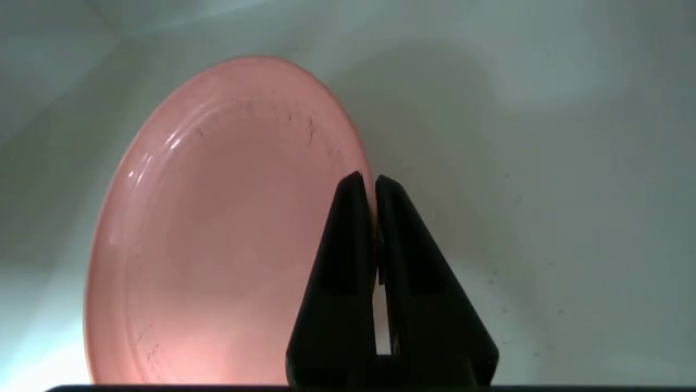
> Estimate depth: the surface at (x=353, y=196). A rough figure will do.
103 millimetres
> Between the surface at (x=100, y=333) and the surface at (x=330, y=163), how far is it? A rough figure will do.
140 millimetres
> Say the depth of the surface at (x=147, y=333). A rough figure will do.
169 millimetres
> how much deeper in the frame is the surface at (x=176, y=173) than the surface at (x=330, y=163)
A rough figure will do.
45 millimetres
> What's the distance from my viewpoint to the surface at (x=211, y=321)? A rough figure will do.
160 millimetres
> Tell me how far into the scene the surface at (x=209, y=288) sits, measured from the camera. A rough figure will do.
164 millimetres
